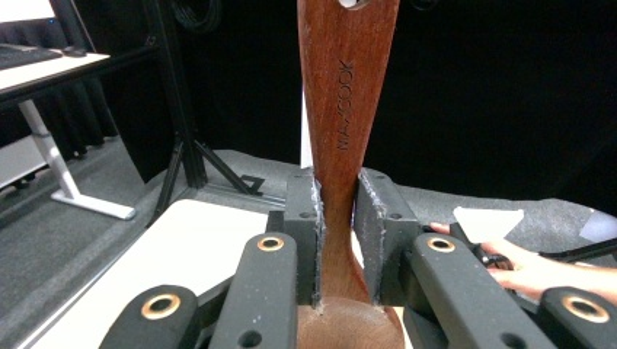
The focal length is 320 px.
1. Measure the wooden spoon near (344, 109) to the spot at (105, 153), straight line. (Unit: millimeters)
approximately 2569 millimetres
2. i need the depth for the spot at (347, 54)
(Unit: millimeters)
approximately 80 millimetres
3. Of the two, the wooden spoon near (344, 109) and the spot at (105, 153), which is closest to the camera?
the wooden spoon near (344, 109)
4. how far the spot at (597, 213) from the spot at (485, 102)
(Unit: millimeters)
approximately 779 millimetres
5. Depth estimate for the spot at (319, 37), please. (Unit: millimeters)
approximately 78 millimetres
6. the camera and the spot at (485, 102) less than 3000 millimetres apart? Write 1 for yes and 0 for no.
1
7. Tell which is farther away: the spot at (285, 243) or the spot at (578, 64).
the spot at (578, 64)
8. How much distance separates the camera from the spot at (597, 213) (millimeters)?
approximately 1430 millimetres
